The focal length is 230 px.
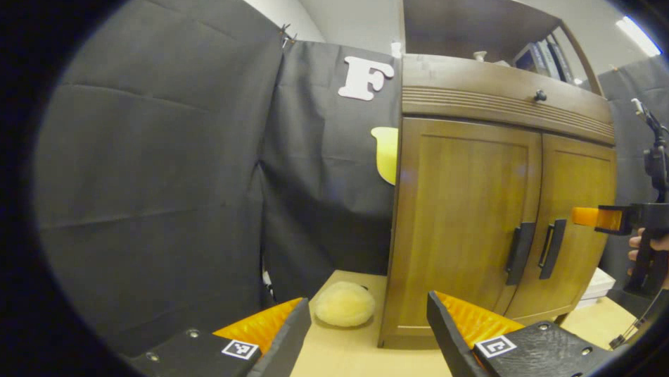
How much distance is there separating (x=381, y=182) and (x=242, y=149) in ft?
2.10

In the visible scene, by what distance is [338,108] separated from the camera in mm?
1059

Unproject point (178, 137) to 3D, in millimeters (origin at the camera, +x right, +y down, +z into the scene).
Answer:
(-555, -194, 630)

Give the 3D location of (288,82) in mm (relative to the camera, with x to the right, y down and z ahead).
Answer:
(-260, -630, 1053)

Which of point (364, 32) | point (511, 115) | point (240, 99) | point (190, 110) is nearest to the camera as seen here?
point (511, 115)

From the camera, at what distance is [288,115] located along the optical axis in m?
1.04

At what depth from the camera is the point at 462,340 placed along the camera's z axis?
7.5 cm

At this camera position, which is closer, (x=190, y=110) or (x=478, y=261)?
(x=478, y=261)

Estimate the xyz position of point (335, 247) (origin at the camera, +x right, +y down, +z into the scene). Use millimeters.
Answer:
(-2, 315, 1027)

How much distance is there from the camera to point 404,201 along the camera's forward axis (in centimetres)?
36.8

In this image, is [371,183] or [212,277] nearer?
[212,277]

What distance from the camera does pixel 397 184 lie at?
1.226ft

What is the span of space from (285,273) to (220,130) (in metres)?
0.81

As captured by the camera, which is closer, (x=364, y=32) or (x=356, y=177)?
(x=356, y=177)

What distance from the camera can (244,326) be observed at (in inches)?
4.04

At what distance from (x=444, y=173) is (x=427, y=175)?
0.100ft

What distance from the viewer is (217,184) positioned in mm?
792

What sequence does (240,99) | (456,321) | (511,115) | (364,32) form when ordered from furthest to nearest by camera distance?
(364,32) > (240,99) > (511,115) > (456,321)

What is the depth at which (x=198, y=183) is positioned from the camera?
0.72m

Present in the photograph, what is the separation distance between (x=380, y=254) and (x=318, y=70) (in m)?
1.12

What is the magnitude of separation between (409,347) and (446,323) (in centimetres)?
46.6

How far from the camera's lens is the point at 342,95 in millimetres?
1086

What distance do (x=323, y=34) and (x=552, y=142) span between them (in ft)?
9.97
